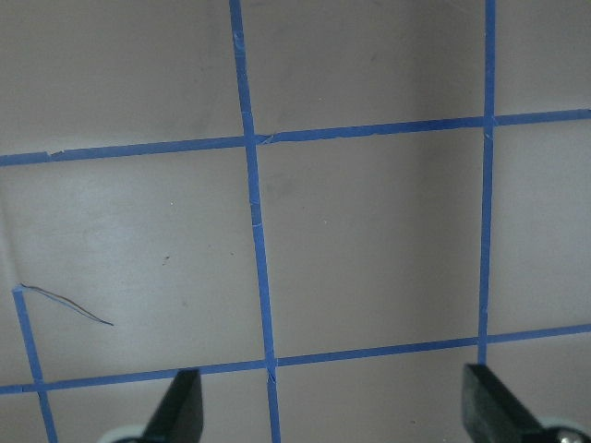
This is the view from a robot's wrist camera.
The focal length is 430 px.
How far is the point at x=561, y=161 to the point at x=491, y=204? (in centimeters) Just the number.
8.3
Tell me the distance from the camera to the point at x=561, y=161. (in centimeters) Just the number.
44.2
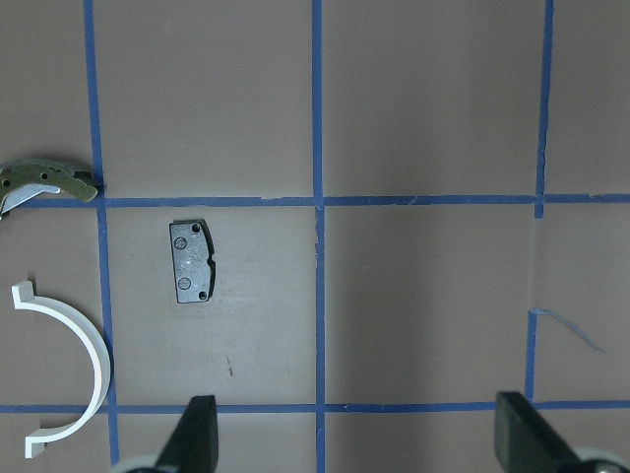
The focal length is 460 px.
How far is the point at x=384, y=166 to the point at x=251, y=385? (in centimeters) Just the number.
29.1
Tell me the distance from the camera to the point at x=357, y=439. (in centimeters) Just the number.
53.3
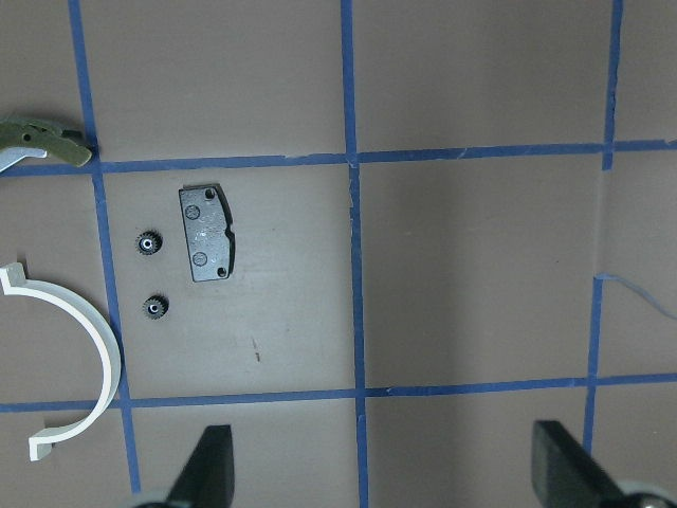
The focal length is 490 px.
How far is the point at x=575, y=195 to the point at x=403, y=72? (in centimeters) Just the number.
20.2
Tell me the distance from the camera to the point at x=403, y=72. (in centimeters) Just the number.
44.7
